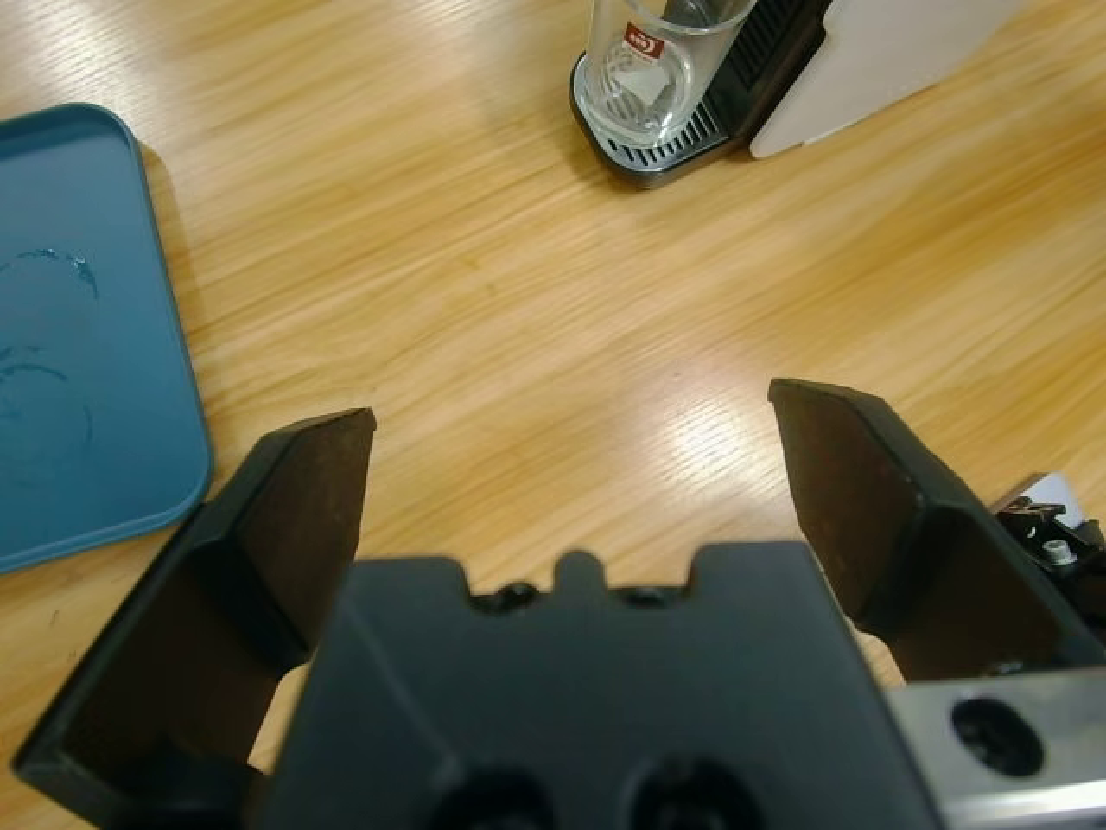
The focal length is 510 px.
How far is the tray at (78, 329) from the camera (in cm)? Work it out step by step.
True size ≈ 23.2 cm
Edge pixels: (107, 111), (107, 543)
Apparent size = 543 - 111 = 432 px
Depth = focal length * true size / apparent size = 510 * 23.2 / 432 = 27.4 cm
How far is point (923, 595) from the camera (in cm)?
7.8
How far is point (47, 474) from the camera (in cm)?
26.0
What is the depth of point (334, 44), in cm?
30.0
